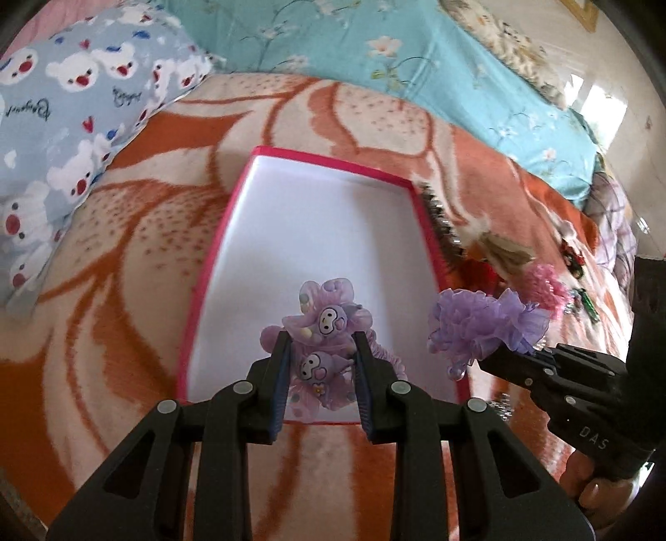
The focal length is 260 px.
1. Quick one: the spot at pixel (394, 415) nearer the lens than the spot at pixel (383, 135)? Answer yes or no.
yes
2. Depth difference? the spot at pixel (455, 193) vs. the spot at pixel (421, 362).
196 millimetres
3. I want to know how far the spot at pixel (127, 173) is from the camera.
238 millimetres
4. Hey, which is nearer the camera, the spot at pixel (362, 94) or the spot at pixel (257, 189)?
the spot at pixel (257, 189)
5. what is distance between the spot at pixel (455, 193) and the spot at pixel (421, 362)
330 millimetres
